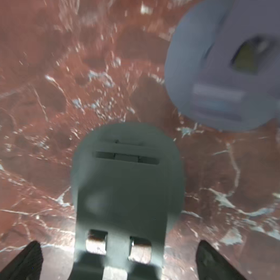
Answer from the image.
- gripper to the stand seen at 125,189 move?? left right up down fwd back
Give it in inches. Positive means right and up and forward.
= 0.2, 0.6, 1.1
